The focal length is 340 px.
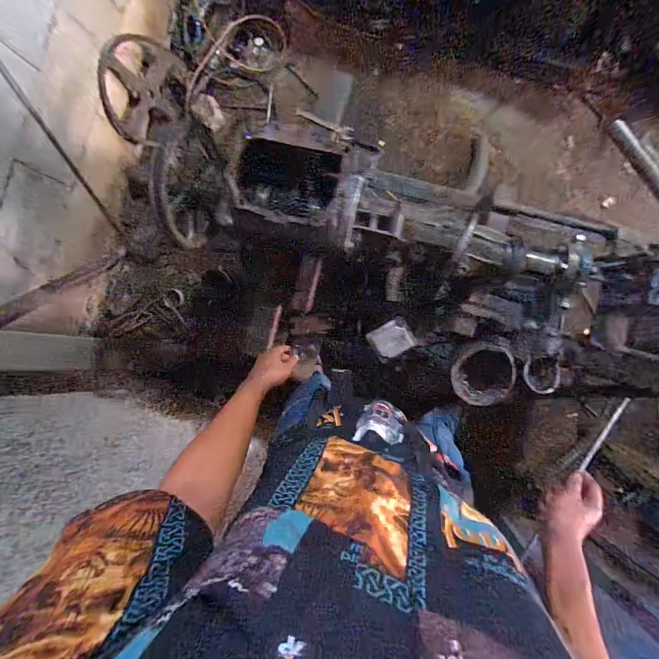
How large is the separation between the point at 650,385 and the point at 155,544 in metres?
0.874

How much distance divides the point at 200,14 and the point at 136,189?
0.693 meters

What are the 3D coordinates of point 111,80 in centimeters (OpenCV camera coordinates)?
(-72.4, -82.8, 113.4)

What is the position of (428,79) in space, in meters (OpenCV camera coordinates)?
(0.386, -0.973, 1.327)

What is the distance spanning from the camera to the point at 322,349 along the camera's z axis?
2.512 feet

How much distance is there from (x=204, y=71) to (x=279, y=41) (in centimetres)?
31.4

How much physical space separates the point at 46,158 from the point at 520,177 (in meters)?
1.724

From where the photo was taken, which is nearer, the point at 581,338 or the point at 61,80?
the point at 581,338

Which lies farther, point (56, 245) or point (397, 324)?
point (56, 245)

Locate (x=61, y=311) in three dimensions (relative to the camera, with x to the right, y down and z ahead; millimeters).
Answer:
(-972, -65, 1237)

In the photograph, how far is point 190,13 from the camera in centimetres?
127.4

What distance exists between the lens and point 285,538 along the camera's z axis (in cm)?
23.7

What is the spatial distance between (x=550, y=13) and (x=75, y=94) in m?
1.584

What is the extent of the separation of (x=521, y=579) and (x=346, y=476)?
0.157 metres

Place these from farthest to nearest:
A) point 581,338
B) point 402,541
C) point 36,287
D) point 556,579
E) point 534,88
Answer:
point 534,88 → point 36,287 → point 581,338 → point 556,579 → point 402,541

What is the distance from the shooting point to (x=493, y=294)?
638 mm

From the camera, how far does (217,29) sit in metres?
1.302

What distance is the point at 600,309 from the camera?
24.28 inches

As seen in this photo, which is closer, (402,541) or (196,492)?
(402,541)

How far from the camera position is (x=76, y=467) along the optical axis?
0.784 meters

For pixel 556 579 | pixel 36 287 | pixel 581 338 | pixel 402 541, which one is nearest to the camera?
pixel 402 541

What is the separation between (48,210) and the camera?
1.088 metres

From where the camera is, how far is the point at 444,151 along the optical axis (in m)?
1.338
